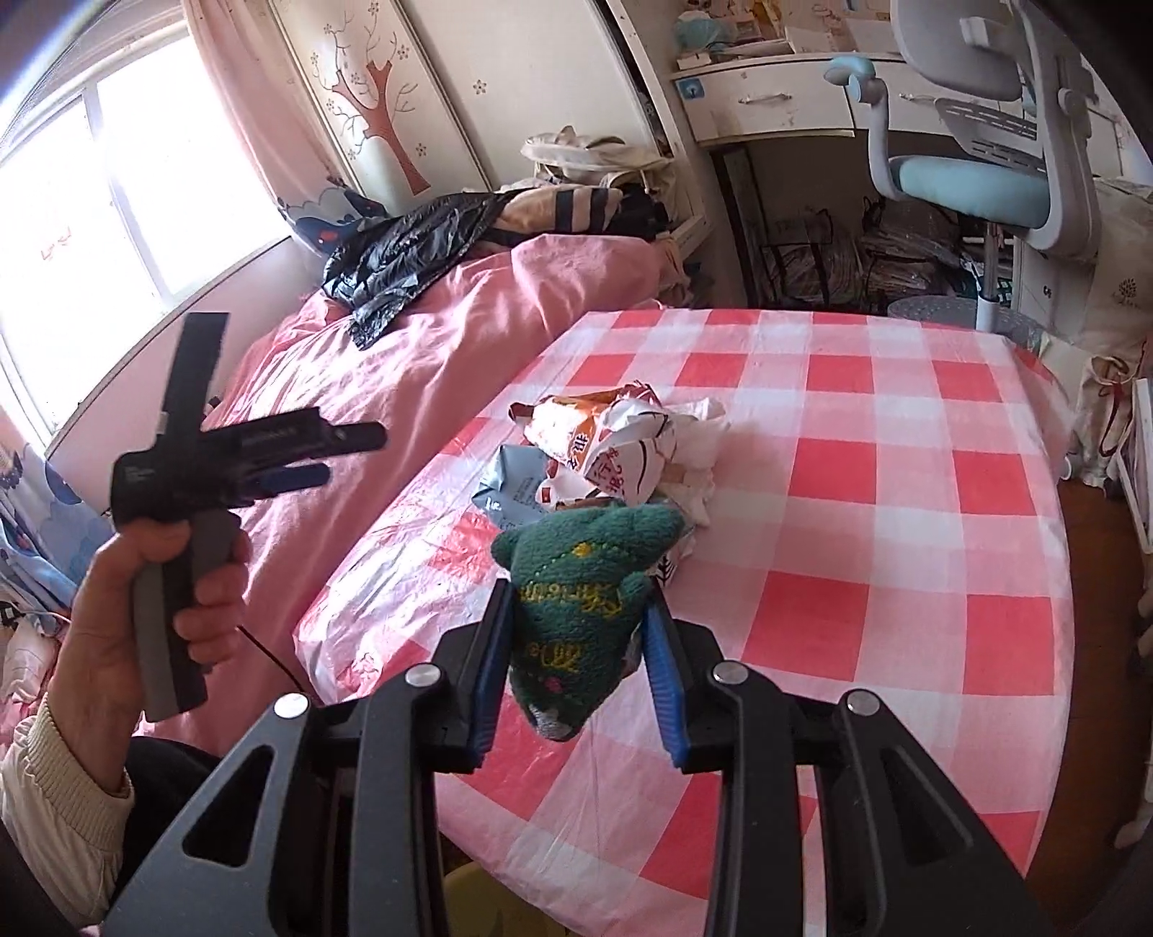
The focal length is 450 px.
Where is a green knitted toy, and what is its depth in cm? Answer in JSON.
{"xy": [578, 564], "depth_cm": 10.8}
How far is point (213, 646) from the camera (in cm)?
16.2
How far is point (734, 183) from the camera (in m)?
1.02
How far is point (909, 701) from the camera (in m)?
0.13
